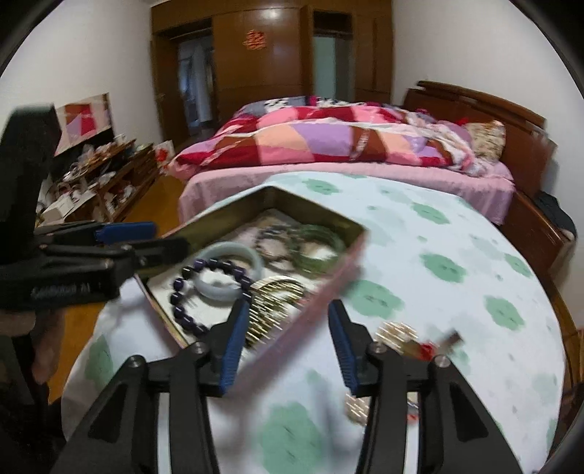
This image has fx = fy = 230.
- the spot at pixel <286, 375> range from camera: 0.15 m
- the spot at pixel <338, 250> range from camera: 0.23 m
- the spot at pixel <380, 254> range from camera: 0.25 m
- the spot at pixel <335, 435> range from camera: 0.11 m
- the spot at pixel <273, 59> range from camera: 2.23 m
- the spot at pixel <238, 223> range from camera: 0.28 m
